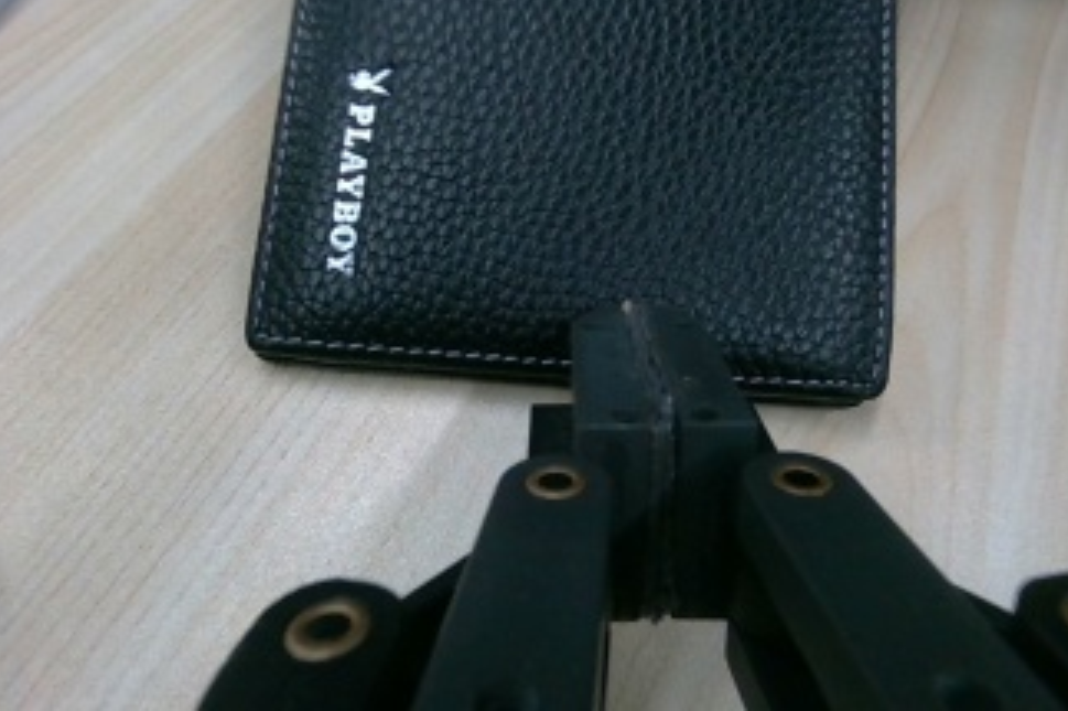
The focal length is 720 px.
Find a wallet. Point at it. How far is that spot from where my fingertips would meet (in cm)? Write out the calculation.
Where the fingertips would meet: pixel (636, 362), depth ≈ 11.4 cm
Wallet: pixel (583, 130), depth ≈ 12.0 cm
Ahead = object depth - fingertip depth = 12.0 - 11.4 = 0.6 cm
Right of the fingertips ≈ -0.8 cm
Down from the fingertips ≈ -3.8 cm
Distance = √(ahead² + right² + down²) = √(0.6² + (-0.8)² + (-3.8)²) = 3.9 cm
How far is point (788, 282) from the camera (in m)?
0.116
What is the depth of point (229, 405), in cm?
11.1
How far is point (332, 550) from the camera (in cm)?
10.2
